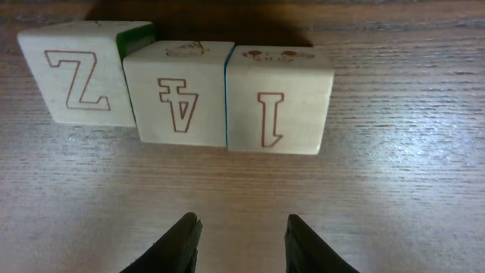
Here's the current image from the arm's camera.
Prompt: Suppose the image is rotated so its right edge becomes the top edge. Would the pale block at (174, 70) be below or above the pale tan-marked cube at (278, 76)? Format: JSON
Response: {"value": "below"}

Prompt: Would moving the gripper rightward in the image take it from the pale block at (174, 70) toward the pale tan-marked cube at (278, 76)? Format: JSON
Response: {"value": "yes"}

